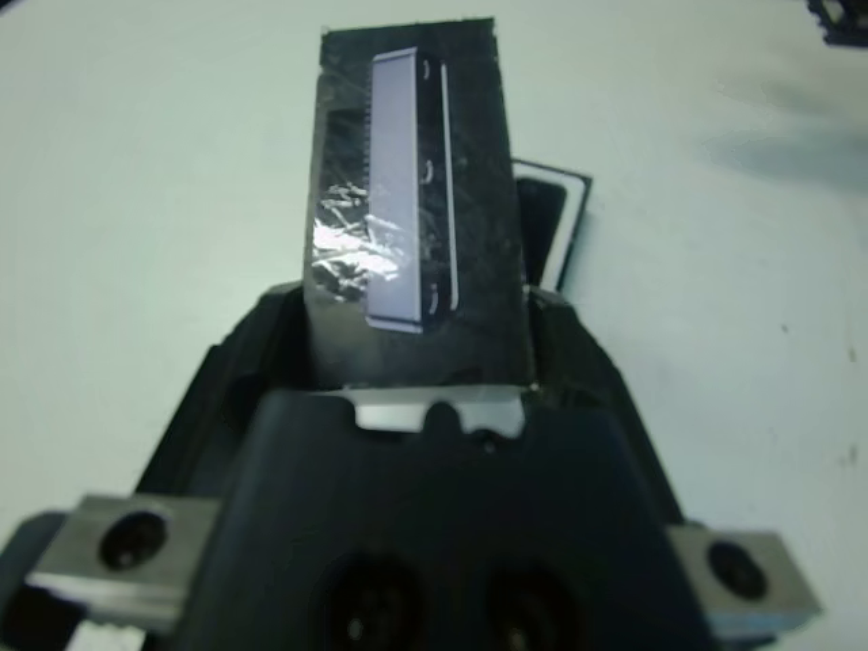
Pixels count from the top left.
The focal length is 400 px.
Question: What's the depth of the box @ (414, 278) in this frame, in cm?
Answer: 10 centimeters

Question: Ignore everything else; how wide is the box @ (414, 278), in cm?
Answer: 6 centimeters

